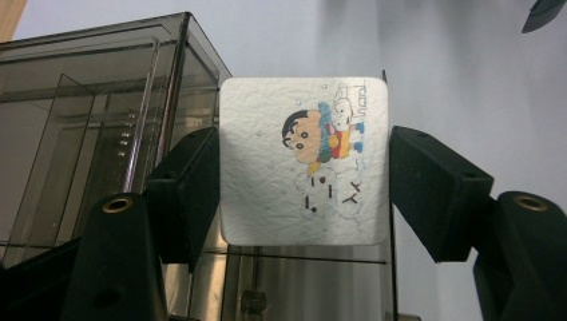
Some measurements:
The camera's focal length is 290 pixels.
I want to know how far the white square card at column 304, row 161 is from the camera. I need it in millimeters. about 96 millimeters
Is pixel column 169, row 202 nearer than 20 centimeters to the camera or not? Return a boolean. true
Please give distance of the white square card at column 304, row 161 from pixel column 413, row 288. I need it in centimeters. about 11 centimeters
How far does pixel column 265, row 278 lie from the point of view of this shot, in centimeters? about 17 centimeters
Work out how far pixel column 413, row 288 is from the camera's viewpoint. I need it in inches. about 6 inches
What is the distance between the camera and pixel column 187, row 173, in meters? about 0.07 meters
